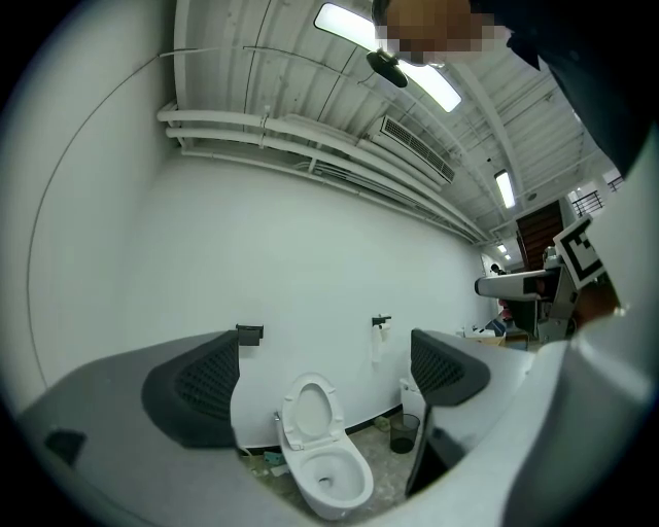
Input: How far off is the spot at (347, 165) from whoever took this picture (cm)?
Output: 136 cm
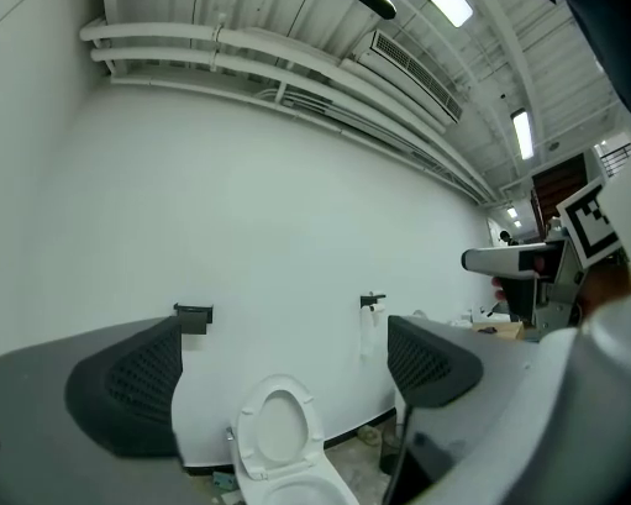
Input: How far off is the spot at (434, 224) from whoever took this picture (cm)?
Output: 210 cm
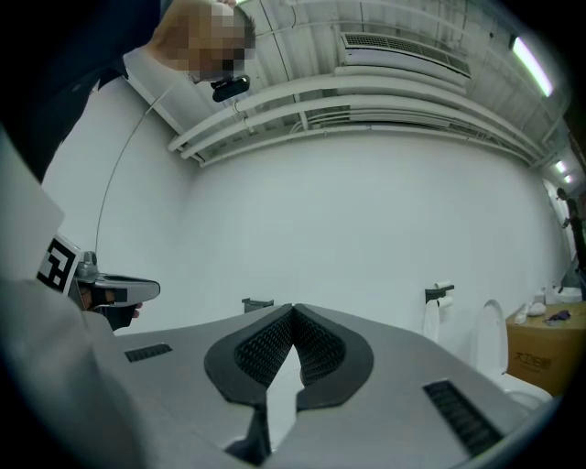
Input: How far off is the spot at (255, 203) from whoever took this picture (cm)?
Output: 111 cm
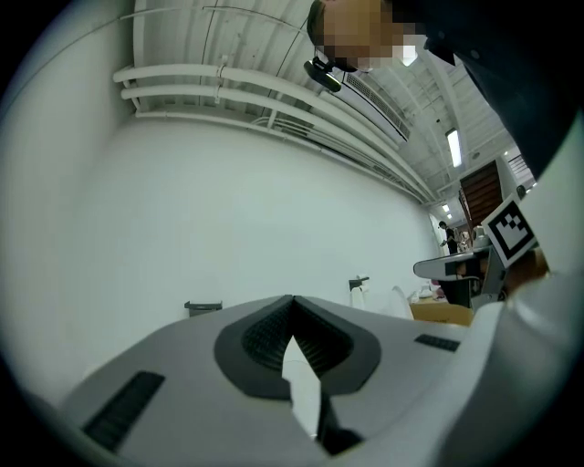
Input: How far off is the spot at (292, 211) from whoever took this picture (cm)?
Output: 105 cm
